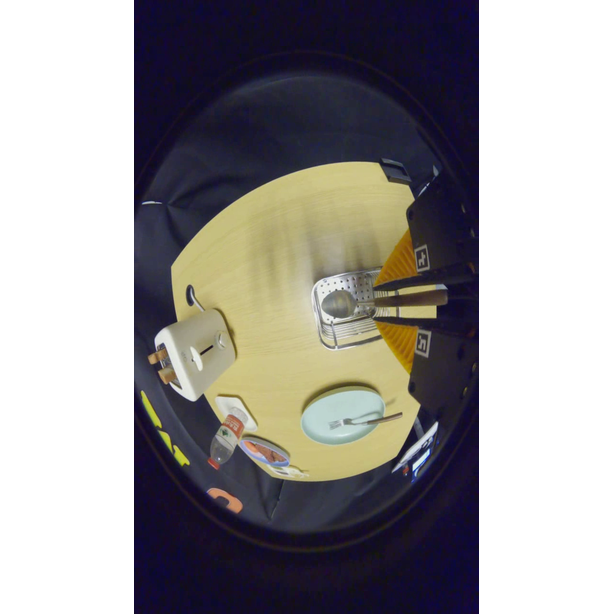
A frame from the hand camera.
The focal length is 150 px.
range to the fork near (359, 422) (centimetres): 26.4
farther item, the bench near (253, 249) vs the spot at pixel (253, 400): spot at pixel (253, 400)
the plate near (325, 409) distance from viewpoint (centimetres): 26.8
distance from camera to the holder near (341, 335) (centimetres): 25.2
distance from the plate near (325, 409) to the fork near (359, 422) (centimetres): 11.2
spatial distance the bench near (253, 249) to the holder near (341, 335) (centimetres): 23.5
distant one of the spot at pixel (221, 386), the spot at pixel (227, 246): spot at pixel (221, 386)
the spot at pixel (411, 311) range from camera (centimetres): 22.8
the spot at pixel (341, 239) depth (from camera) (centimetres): 23.5
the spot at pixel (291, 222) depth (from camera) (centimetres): 24.3
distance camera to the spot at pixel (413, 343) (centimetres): 7.3
